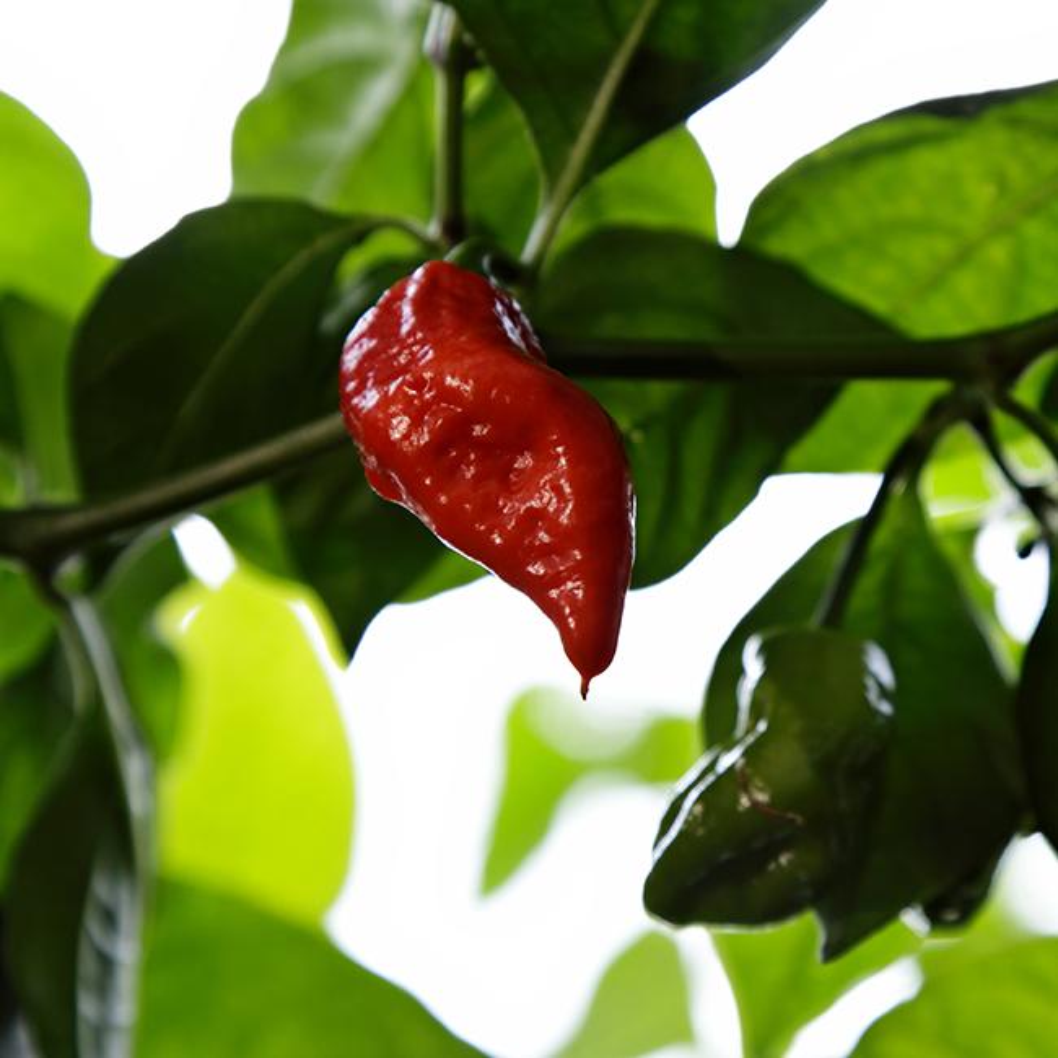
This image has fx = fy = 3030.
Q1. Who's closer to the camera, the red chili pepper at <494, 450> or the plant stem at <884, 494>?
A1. red chili pepper

